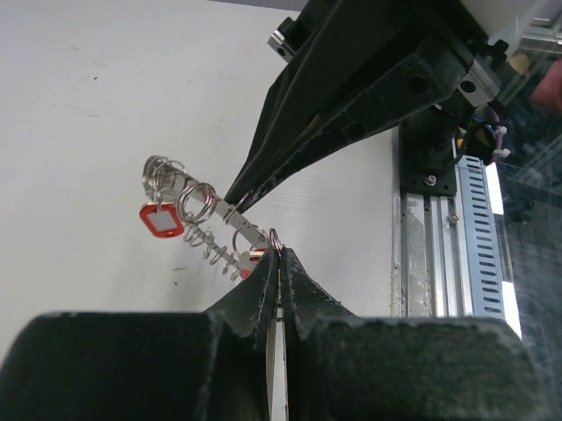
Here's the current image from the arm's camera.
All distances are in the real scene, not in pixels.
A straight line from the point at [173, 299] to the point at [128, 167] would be 7.3 inches long.
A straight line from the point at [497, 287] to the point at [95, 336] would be 17.5 inches long.
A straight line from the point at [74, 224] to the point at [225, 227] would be 6.9 inches long.
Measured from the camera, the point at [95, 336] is 1.3 inches away.
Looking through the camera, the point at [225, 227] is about 15.8 inches away.
